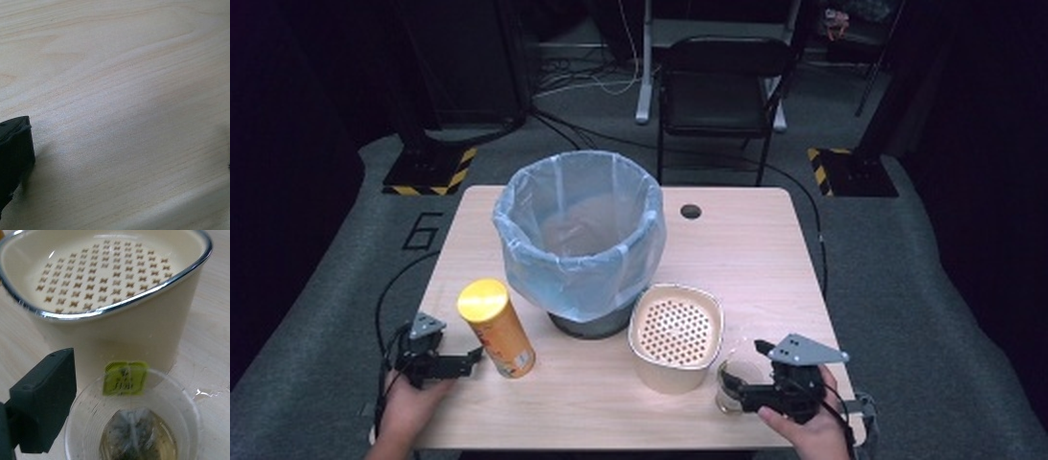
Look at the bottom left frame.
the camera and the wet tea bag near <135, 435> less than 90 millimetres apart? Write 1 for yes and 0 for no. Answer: 0
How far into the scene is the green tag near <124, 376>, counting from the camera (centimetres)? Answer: Around 13.3 centimetres.
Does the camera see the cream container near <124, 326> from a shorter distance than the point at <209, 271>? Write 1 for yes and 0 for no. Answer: 1
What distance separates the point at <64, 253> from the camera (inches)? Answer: 8.0 inches, roughly.
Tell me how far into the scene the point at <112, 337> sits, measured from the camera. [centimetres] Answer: The camera is 13.4 centimetres from the point at <112, 337>.
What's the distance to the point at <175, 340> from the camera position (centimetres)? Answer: 18.2 centimetres, roughly.
